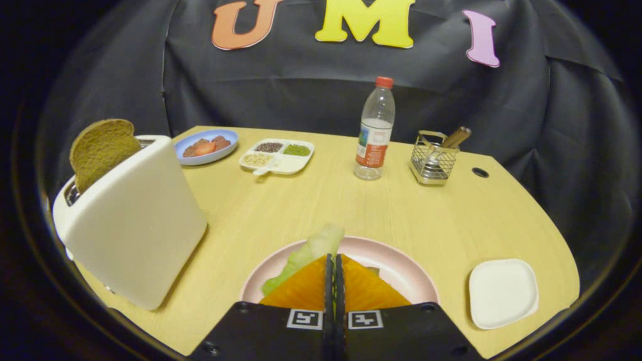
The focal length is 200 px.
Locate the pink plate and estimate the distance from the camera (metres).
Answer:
[403, 271], 0.206 metres

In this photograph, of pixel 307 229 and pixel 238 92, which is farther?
pixel 238 92

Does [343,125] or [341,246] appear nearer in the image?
[341,246]

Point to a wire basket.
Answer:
(433, 160)

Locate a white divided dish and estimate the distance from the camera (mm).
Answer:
(277, 156), 472 mm

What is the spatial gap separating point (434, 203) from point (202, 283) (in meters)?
0.420

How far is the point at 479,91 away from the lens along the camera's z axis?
54.4 centimetres

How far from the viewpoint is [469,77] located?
20.71 inches

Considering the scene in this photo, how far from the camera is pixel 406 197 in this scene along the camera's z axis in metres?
0.374

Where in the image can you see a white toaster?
(135, 227)

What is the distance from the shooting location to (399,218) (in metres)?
0.323

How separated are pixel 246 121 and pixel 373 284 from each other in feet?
2.677

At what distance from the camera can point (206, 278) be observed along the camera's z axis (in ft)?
0.650

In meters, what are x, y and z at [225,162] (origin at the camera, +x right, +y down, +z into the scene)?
(-0.239, -0.048, 0.467)

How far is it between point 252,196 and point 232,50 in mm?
695

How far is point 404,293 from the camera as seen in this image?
0.185 metres

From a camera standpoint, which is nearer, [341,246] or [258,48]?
[341,246]

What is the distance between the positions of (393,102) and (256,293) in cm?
39.6

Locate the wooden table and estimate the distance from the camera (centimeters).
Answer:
[286,208], 33.9 centimeters

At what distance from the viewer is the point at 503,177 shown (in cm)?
42.7

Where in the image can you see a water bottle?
[374,132]

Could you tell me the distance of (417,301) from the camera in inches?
6.62

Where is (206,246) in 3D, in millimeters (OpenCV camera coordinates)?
(-168, 112, 246)
